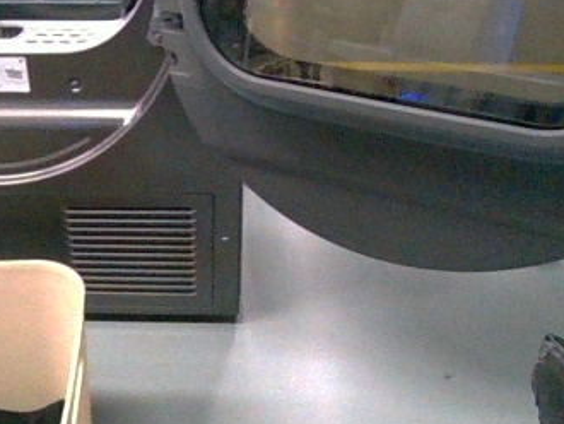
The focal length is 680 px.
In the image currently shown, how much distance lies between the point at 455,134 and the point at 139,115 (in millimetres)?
337

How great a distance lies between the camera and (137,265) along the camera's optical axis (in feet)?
2.697

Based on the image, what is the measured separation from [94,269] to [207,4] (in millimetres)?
392

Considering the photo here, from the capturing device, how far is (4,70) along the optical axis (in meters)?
0.702

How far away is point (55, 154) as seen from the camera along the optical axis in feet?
2.433

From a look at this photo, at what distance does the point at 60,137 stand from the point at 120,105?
79 millimetres

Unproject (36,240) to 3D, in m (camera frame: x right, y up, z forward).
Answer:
(-0.298, -0.034, 0.796)

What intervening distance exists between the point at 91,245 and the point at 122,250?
0.124 ft

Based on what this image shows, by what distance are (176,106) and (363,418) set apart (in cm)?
40.0

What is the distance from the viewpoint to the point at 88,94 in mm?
717

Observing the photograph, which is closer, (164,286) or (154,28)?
(154,28)

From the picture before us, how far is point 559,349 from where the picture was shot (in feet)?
0.332

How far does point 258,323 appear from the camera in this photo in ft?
2.959

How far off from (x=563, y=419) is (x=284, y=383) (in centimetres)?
73.3

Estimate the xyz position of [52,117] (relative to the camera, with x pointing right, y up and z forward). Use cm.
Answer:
(-25.1, 10.4, 71.9)

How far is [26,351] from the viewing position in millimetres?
633

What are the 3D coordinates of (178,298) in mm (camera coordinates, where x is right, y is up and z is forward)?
(-131, -109, 850)

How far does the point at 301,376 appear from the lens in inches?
32.45

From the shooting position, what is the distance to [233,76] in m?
0.574
